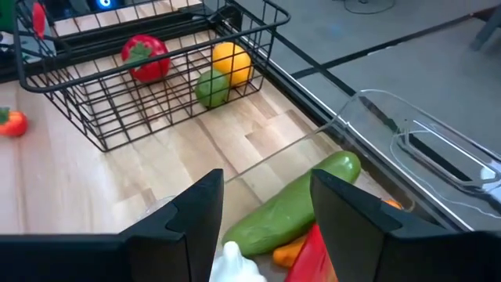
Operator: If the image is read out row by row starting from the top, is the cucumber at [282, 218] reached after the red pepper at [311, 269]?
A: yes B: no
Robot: B
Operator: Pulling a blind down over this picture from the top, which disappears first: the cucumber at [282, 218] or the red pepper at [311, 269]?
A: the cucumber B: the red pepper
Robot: A
